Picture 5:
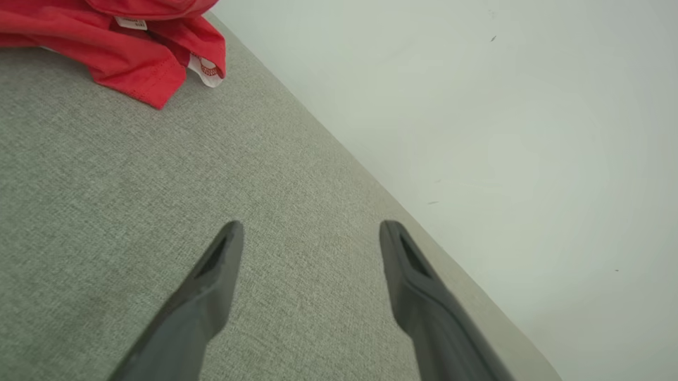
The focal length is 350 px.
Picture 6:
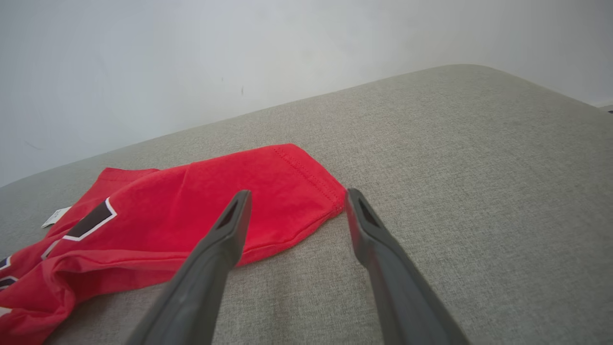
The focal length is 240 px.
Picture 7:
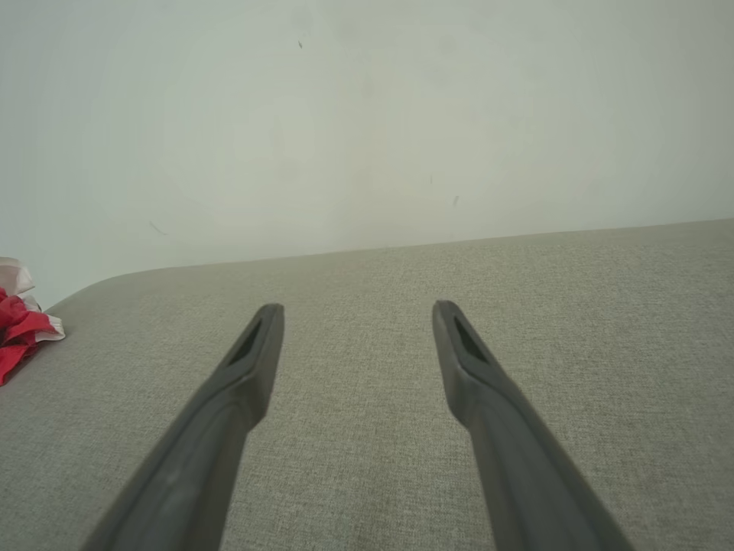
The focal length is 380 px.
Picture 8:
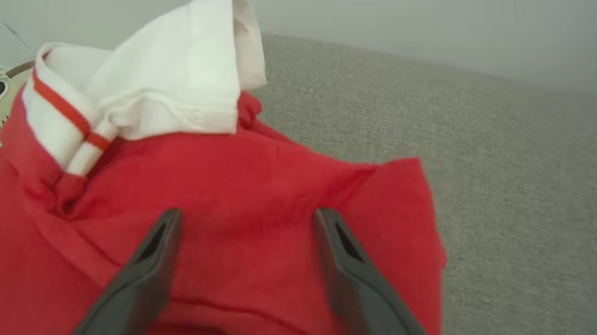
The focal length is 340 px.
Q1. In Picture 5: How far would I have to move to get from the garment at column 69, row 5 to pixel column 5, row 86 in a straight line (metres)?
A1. Estimated: 0.052 metres.

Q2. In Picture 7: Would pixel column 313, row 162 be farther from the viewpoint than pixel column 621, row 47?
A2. Yes

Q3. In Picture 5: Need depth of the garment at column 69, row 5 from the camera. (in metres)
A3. Around 0.159 metres.

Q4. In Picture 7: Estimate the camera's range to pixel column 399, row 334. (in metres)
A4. Pixel column 399, row 334 sits about 0.271 metres away.

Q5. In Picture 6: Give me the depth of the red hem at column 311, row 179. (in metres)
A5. 0.177 metres from the camera.

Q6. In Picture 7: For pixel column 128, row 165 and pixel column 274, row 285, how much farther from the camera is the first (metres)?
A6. It's 0.267 metres farther away.

